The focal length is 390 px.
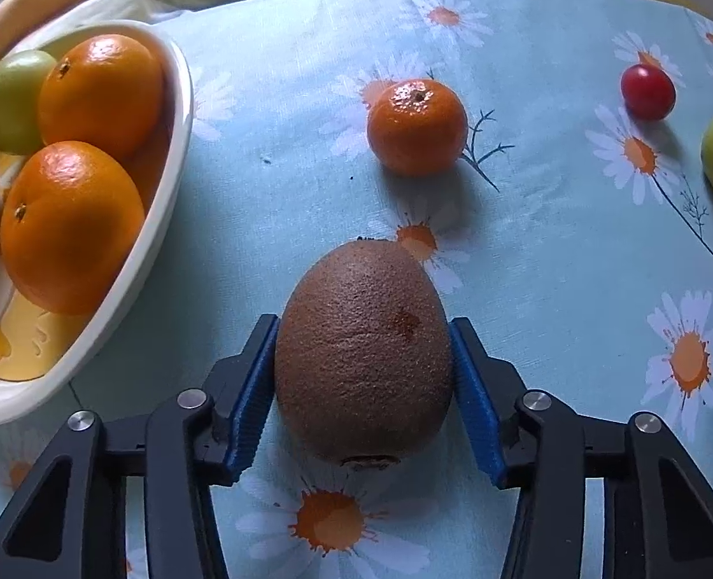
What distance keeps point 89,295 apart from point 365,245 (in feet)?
0.28

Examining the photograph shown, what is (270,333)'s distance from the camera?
112mm

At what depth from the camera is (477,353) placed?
3.94 inches

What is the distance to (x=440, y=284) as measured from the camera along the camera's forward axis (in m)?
0.13

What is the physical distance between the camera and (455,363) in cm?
10.5

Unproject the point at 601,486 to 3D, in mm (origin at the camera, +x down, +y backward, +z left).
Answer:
(77, -110, -87)

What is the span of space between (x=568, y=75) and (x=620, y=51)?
0.215 feet

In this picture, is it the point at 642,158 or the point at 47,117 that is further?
the point at 642,158

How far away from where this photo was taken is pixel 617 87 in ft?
0.53

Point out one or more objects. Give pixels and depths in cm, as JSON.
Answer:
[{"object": "white oval bowl", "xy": [165, 193], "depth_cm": 10.6}, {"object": "brown kiwi", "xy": [364, 348], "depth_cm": 9.4}]

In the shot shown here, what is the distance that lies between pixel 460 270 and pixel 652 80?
0.487ft

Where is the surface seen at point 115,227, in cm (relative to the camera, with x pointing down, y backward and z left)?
(-1.6, -10.0, 7.2)

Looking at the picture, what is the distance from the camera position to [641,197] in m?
0.14

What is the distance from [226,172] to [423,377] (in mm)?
111

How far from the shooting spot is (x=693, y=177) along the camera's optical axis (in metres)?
0.15

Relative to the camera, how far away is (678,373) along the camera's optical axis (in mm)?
120

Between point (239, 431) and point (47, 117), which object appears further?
point (47, 117)

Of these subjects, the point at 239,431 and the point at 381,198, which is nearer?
the point at 239,431
